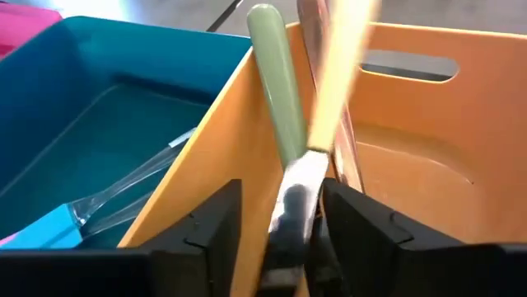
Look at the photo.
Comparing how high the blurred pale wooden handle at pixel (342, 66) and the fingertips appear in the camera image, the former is higher.
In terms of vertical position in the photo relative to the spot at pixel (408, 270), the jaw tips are further up.
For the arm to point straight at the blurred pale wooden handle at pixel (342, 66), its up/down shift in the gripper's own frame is 4.8 centimetres up.
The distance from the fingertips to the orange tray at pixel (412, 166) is 9.8 centimetres.
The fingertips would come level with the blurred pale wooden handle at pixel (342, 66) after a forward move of 1.5 centimetres.
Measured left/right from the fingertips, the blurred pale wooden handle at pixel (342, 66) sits 2.1 centimetres to the right.
